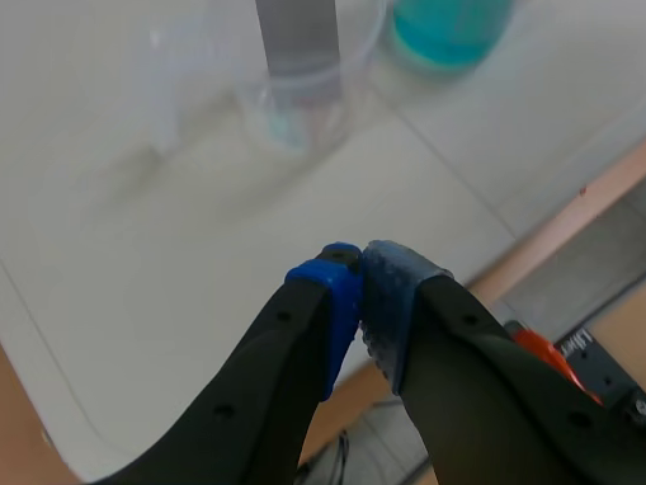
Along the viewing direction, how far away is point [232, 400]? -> It's about 72 mm away.
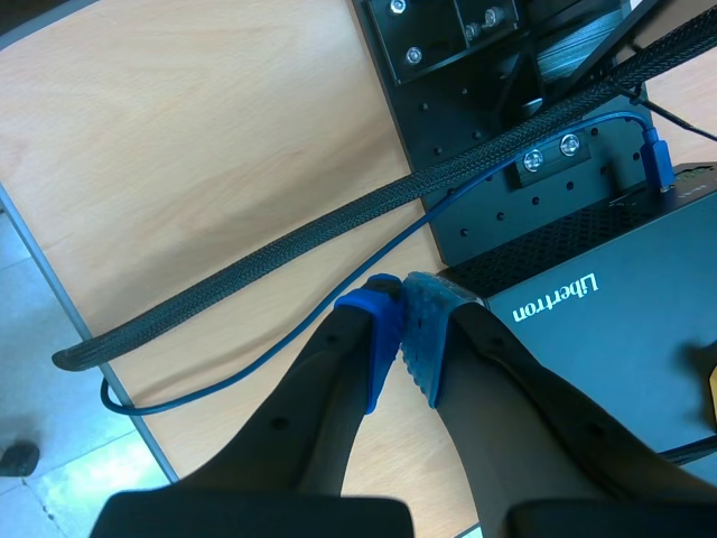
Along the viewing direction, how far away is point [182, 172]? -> It's about 276 mm away.
